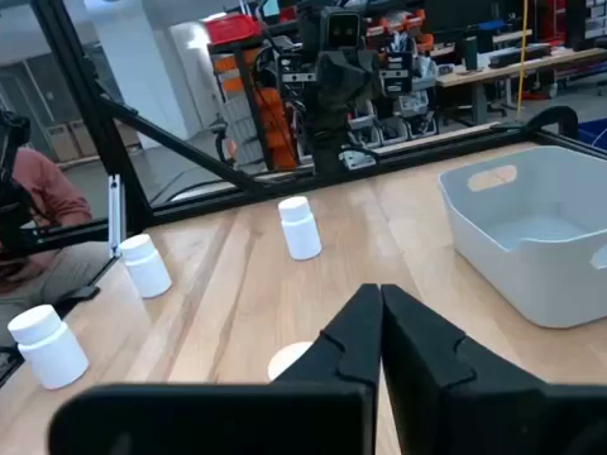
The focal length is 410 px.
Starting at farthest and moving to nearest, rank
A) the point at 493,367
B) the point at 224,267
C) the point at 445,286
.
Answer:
the point at 224,267 → the point at 445,286 → the point at 493,367

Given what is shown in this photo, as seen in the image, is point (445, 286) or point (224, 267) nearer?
point (445, 286)

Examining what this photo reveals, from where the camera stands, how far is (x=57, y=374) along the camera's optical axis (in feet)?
1.28

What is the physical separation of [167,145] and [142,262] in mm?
297

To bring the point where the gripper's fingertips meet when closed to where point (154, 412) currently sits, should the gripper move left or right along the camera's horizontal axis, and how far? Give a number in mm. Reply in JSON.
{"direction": "left", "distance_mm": 32}

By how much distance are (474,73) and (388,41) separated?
1.686ft

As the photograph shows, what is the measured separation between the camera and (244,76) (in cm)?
262.2

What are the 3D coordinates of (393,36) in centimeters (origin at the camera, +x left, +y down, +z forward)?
(-48.3, -101.8, 213.0)

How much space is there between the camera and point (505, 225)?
446 millimetres

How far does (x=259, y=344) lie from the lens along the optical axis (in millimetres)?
376

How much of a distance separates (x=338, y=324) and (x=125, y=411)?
0.156ft

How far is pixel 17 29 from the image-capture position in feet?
14.47

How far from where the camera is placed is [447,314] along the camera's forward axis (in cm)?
34.4

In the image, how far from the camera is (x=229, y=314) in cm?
43.7

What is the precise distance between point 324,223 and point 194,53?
191.66 inches

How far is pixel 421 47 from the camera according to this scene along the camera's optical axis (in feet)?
7.16

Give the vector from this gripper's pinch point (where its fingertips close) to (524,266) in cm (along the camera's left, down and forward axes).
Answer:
(-13.8, 0.9, 17.1)

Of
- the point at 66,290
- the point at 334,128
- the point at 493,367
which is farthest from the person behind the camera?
the point at 334,128

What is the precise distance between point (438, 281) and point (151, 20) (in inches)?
204.37

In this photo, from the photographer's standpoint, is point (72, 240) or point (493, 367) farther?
point (72, 240)

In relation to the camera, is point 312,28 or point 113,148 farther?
point 113,148

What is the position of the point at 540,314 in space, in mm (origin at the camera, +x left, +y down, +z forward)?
(-179, 65, 292)

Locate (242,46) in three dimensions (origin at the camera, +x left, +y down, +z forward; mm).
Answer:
(365, -1099, 2506)

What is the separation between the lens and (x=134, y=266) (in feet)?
1.63

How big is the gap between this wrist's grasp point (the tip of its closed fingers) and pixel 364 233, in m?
0.43

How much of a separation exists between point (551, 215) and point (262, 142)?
249.1 centimetres

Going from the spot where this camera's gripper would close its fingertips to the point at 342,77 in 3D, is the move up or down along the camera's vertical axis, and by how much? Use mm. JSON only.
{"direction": "up", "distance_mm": 204}
